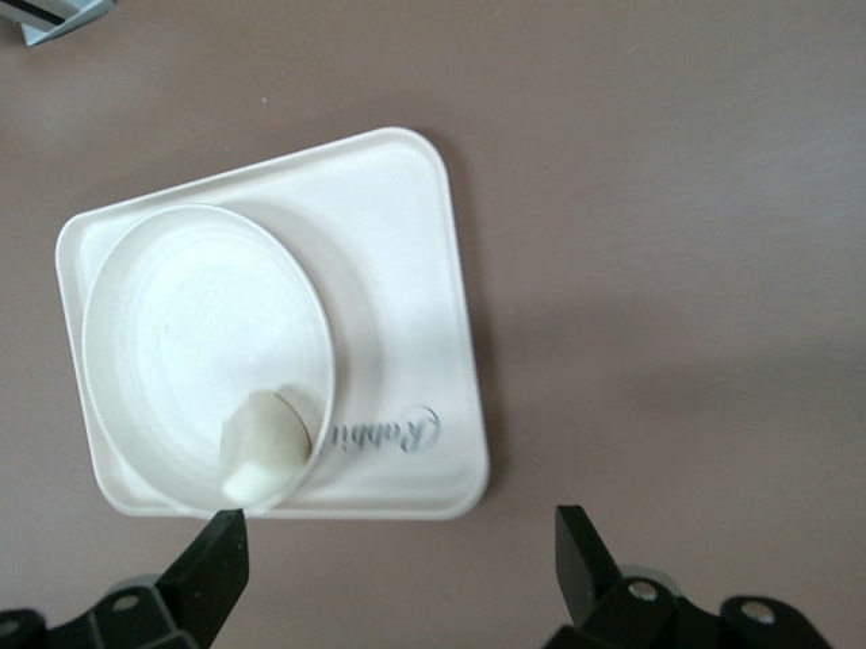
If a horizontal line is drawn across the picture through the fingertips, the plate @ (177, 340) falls above it.
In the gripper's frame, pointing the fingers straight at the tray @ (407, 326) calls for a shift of 0.4 cm to the left and 4.3 cm up.
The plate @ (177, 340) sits 26.1 cm from the gripper's fingertips.
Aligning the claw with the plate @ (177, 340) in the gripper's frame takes 16.5 cm to the left and 2.8 cm up.
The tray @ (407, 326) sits 15.1 cm from the gripper's fingertips.
